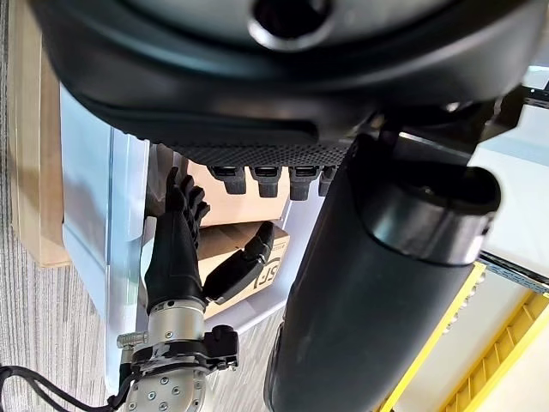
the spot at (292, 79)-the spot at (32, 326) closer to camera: the spot at (292, 79)
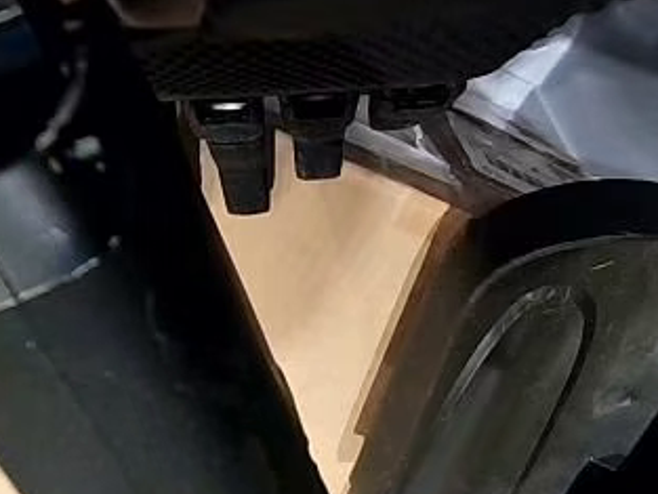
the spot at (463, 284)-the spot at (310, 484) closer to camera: the spot at (310, 484)
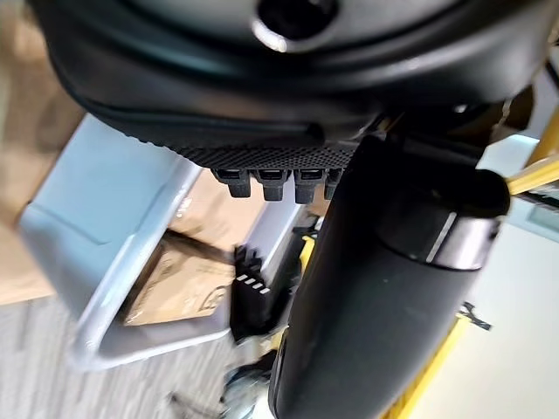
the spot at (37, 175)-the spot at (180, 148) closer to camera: the spot at (180, 148)
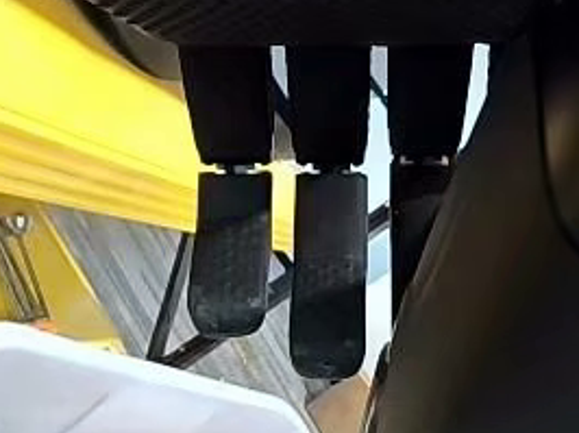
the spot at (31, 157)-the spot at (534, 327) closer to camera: the spot at (534, 327)
